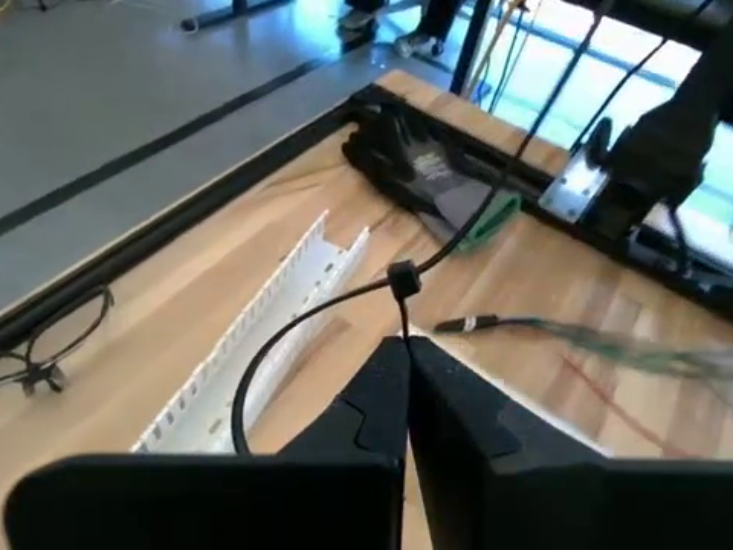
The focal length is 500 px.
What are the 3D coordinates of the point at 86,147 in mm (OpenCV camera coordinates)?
(-1093, -498, 1883)

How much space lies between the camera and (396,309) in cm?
50.9

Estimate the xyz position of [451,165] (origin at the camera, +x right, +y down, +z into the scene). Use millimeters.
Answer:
(103, -134, 611)

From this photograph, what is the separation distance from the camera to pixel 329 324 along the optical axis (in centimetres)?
48.6

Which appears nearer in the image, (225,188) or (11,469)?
(11,469)

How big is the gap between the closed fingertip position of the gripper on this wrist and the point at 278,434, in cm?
33.0

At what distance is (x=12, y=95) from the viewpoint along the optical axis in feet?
6.623

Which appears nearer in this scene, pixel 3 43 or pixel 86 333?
pixel 86 333

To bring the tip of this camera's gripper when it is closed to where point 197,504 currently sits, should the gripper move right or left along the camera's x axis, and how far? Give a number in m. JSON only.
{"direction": "left", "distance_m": 0.018}

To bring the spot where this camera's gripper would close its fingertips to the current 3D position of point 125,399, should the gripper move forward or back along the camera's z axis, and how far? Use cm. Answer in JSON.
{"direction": "forward", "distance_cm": 30.1}

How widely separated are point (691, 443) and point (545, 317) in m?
0.169

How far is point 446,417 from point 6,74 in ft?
9.015

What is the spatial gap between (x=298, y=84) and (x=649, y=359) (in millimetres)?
2243

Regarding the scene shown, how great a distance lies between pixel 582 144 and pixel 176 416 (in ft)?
1.993

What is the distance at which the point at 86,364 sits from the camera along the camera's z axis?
42.5cm

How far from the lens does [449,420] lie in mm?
71

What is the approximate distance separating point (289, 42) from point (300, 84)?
1.415ft

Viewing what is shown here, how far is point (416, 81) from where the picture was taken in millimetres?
801

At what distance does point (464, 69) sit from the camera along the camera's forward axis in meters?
2.187

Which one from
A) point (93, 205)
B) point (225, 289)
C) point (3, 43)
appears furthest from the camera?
point (3, 43)

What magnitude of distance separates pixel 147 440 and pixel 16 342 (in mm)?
159

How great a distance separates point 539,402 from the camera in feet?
1.515

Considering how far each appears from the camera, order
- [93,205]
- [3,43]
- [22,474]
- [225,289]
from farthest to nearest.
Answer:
[3,43]
[93,205]
[225,289]
[22,474]

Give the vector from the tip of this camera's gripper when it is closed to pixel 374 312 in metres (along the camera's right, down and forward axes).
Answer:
(0.002, 0.018, 0.393)

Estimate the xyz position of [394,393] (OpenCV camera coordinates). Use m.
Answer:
(0.004, 0.019, 0.078)

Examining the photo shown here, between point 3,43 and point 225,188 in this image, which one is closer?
point 225,188

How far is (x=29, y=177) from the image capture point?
172.8 cm
